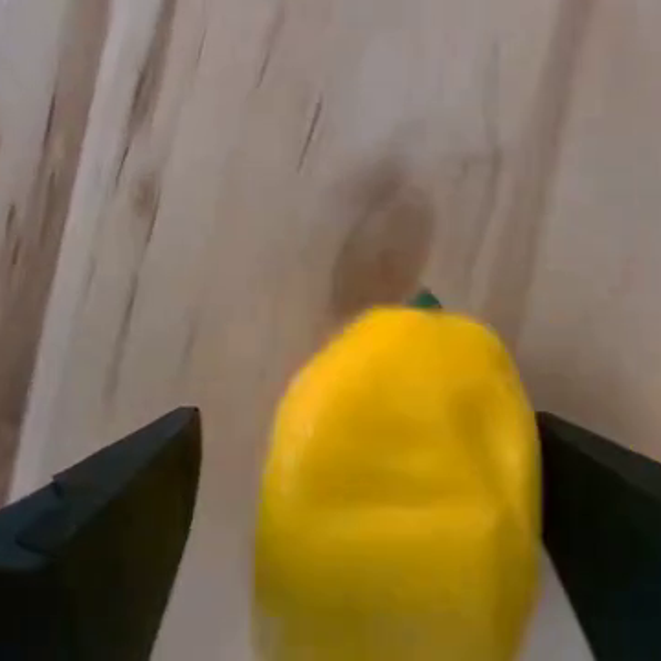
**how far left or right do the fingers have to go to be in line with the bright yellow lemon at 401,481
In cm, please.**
right 0.2 cm

